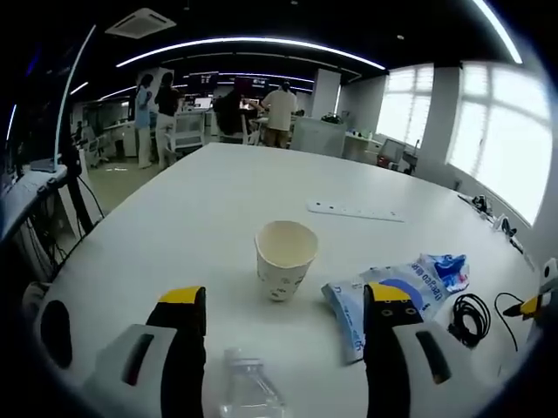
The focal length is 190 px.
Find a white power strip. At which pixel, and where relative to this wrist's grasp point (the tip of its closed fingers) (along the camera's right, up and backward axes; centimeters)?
(353, 212), offset (17.1, 3.8, -31.0)

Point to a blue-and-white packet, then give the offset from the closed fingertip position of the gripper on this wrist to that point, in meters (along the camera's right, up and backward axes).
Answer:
(425, 280), offset (0.242, -0.075, -0.102)

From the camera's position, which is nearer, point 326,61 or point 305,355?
point 305,355

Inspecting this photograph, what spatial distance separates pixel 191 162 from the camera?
1.951 feet

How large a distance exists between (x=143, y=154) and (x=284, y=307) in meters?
3.541

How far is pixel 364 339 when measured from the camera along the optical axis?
0.154 metres

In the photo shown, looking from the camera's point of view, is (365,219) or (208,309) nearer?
(208,309)

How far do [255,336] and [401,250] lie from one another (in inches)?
12.61

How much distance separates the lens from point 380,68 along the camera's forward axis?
3009mm

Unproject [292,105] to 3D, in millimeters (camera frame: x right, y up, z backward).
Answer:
(107, 1517, -2466)

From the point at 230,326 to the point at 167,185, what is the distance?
0.408m

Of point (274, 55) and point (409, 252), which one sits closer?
point (409, 252)

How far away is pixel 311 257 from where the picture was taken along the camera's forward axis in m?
0.185

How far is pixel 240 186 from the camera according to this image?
1.531ft

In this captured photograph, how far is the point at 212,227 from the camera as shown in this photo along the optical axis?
1.007 ft

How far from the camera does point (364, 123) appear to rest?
14.859 feet

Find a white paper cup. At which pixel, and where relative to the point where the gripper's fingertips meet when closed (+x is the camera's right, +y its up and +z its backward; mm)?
(285,259), offset (3, -13, -92)

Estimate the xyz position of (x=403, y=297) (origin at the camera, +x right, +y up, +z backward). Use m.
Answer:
(0.068, -0.052, -0.081)

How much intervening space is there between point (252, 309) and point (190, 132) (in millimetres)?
2682

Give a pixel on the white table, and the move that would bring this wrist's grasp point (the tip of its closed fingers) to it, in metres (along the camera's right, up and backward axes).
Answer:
(218, 200), offset (-0.146, 0.064, -0.266)

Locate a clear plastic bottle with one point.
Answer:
(248, 392)

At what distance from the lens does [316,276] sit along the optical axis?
0.248m

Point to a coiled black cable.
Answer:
(471, 315)
